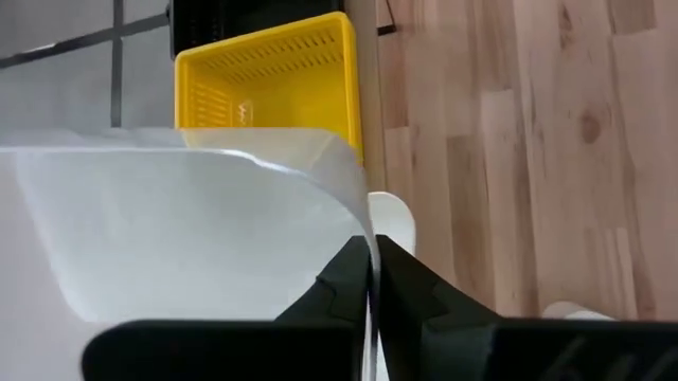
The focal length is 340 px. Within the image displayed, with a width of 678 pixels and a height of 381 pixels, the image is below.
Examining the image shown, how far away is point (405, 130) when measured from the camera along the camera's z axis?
0.44 meters

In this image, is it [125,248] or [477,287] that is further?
[477,287]

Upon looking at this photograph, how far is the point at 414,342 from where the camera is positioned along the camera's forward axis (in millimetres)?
63

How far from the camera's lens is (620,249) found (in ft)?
1.19

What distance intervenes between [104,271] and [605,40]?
503mm

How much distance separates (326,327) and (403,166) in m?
0.41

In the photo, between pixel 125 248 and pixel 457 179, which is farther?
pixel 457 179

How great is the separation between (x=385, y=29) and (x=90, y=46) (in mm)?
2037

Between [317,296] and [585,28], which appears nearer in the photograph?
[317,296]

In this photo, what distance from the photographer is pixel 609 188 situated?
0.37 m

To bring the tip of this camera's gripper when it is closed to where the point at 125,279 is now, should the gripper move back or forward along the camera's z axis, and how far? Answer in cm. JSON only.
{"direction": "forward", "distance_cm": 5.9}

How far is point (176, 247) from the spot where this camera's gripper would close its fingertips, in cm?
10.1

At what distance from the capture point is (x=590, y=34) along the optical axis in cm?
38.0

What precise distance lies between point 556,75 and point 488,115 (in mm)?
84

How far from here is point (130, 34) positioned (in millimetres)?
1727

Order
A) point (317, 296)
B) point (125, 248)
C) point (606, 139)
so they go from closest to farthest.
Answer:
point (317, 296) → point (125, 248) → point (606, 139)

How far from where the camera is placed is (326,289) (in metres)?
0.07

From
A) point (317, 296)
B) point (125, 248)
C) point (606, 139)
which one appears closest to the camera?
point (317, 296)

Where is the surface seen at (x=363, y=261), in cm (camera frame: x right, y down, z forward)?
(0.6, 1.7, 8.4)

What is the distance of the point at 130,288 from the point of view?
170 millimetres

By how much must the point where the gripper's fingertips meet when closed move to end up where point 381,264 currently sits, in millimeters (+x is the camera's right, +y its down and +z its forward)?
(0, -2, -24)

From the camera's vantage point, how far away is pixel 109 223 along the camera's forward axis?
157 mm

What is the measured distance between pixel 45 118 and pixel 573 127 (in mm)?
2492

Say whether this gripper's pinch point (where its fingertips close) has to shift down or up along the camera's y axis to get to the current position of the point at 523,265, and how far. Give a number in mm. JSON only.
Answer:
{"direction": "down", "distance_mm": 64}

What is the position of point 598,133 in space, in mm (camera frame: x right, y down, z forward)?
(283, -66, 373)

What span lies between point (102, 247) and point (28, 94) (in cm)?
254.4

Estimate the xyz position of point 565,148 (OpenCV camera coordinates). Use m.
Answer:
(0.253, -0.051, 0.384)
